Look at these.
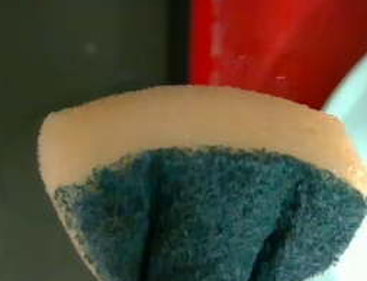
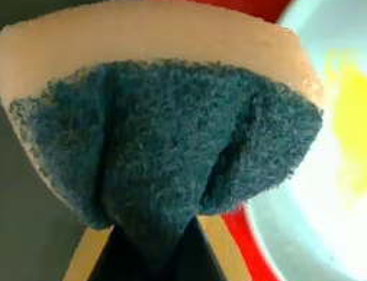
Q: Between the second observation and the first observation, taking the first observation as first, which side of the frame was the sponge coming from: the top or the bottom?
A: the bottom
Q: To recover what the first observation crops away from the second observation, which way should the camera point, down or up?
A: down
